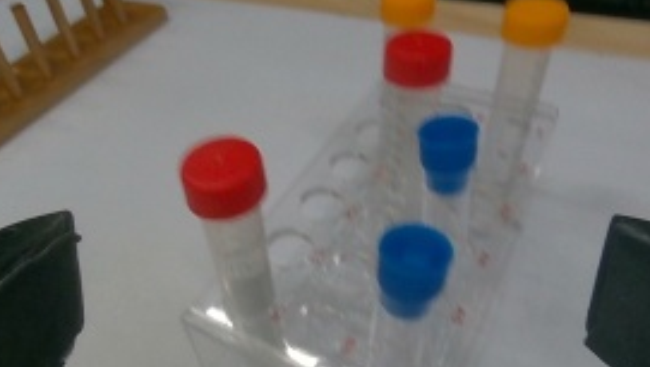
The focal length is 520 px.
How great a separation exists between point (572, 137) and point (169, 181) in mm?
243

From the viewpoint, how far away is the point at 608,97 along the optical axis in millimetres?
350

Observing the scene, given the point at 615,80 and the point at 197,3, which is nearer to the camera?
the point at 615,80

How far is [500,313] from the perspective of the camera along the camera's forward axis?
236 millimetres

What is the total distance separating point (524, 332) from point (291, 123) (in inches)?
7.64

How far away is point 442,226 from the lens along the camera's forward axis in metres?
0.168

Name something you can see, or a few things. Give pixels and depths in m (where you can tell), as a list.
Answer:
- blue-capped tube (416, 265)
- red-capped tube (224, 178): 0.122 m

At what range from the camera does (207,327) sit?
15.7 cm

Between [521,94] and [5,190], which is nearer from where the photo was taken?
[521,94]

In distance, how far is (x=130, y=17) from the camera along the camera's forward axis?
455mm

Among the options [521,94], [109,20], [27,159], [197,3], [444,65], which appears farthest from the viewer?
[197,3]

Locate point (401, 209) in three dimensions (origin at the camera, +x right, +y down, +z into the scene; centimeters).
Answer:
(2.7, 1.0, 19.2)

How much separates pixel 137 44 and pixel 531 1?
360mm

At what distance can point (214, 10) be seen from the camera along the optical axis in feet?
1.612

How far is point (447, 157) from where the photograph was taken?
0.470ft

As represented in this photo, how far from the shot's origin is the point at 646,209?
0.911 ft

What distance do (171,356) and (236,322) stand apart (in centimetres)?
9.0

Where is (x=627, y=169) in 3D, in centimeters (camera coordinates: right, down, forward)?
(16.5, -0.8, 30.0)
